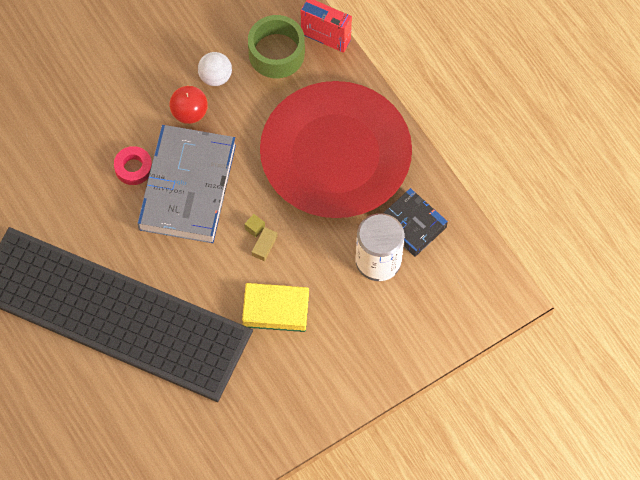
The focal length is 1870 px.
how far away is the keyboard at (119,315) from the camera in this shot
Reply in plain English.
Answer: From the viewpoint of this photo, the keyboard at (119,315) is 2.96 meters away.
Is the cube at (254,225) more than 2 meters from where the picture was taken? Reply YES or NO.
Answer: YES
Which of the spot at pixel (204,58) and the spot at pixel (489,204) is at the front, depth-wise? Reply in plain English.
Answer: Of the spot at pixel (489,204) and the spot at pixel (204,58), the one nearer the lens is the spot at pixel (204,58).
